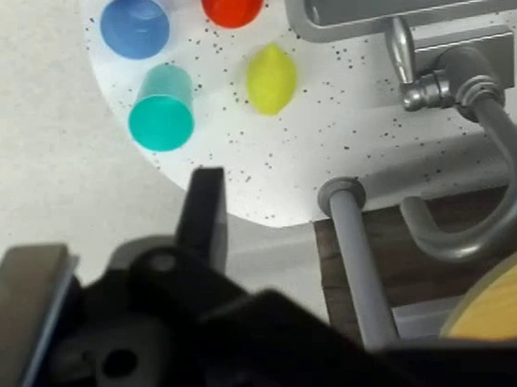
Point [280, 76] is 0.03 m above the work surface.
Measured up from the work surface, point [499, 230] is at 0.19 m.
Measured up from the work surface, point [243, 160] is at 0.00 m.
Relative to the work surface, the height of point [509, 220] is 0.19 m.
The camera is 0.51 m above the work surface.
